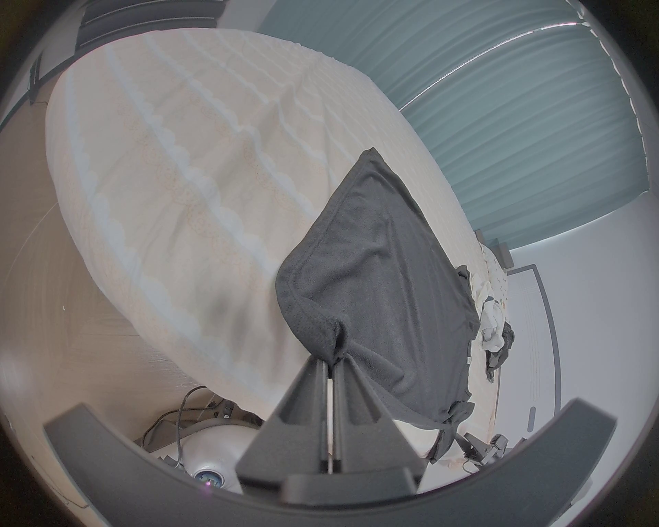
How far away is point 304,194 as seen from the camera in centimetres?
18.3

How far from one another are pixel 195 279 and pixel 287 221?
3.66 inches

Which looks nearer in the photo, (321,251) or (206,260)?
(206,260)

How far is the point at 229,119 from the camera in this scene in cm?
14.4

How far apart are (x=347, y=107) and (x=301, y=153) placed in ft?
0.964

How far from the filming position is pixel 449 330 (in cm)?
33.2

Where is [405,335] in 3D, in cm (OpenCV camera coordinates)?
(10.3, 9.7, 21.8)

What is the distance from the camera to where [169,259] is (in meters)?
0.093

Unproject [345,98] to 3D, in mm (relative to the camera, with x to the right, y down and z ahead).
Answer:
(45, -432, 363)

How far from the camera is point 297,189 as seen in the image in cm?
18.0

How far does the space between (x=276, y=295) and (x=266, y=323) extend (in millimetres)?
22

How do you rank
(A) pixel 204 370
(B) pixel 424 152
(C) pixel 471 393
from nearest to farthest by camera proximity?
(A) pixel 204 370
(C) pixel 471 393
(B) pixel 424 152

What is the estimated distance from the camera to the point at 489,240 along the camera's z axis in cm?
148.0

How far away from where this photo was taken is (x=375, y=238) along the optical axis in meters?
0.226

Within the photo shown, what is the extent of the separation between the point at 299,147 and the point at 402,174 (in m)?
0.312

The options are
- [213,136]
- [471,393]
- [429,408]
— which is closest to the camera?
[213,136]

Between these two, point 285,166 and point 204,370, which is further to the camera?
point 285,166

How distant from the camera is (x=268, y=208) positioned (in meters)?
0.153

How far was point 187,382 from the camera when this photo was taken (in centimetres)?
30.9

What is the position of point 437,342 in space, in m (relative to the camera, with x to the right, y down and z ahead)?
(0.195, 0.143, 0.273)

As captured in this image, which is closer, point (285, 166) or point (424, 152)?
point (285, 166)

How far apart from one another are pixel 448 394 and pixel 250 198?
0.464 m

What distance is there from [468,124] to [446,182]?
61.3cm
